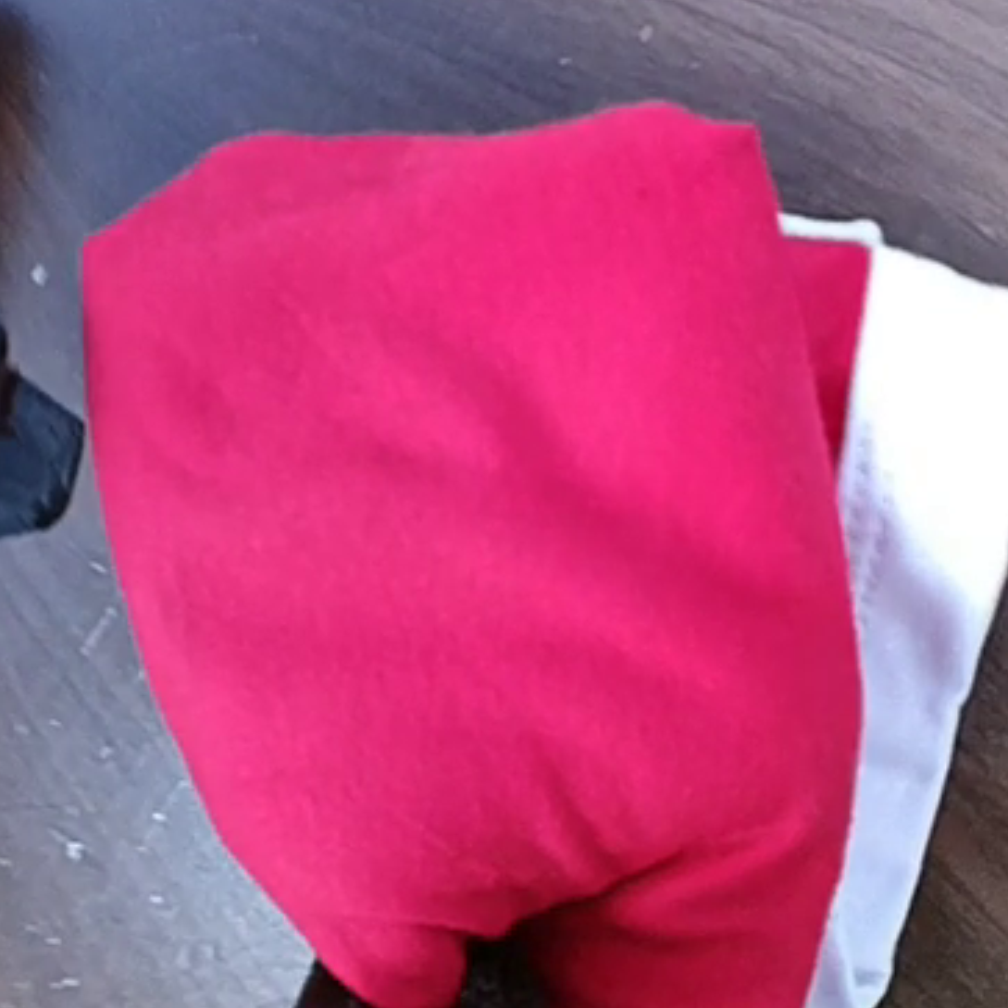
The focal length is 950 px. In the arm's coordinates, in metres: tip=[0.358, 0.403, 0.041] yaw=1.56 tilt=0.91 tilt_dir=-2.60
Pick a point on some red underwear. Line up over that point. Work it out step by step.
Red underwear: pixel (479, 556)
Spot straight below the gripper: (534, 911)
Gap right in the picture ~ 0.024 m, after correcting for the viewing angle (in raw pixels, the point is left of the landing spot)
Gap up in the picture ~ 0.037 m
Picture right, in the arm's axes = (cos(yaw), sin(yaw)) = (cos(1.56), sin(1.56)) = (0.011, 1.000)
Picture up, in the arm's axes = (-sin(yaw), cos(yaw)) = (-1.000, 0.011)
Move = gap right * picture right + gap up * picture up = 0.024 * (0.011, 1.000) + 0.037 * (-1.000, 0.011) = (-0.037, 0.024) m
Goal = tip + move = (0.358, 0.403) + (-0.037, 0.024) = (0.321, 0.427) m
Distance to move = sqrt((-0.037)**2 + 0.024**2) = 0.044 m
Already lined up (within 0.02 m)? 0.044 >= 0.02, so no
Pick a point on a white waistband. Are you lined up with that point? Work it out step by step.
White waistband: pixel (937, 531)
Spot straight below the gripper: (534, 911)
Gap right in the picture ~ 0.056 m
Gap up in the picture ~ 0.040 m
Picture right, in the arm's axes = (cos(yaw), sin(yaw)) = (cos(1.56), sin(1.56)) = (0.011, 1.000)
Picture up, in the arm's axes = (-sin(yaw), cos(yaw)) = (-1.000, 0.011)
Move = gap right * picture right + gap up * picture up = 0.056 * (0.011, 1.000) + 0.040 * (-1.000, 0.011) = (-0.039, 0.056) m
Goal = tip + move = (0.358, 0.403) + (-0.039, 0.056) = (0.319, 0.459) m
Distance to move = sqrt((-0.039)**2 + 0.056**2) = 0.068 m
Lined up (within 0.02 m)? 0.068 >= 0.02, so no
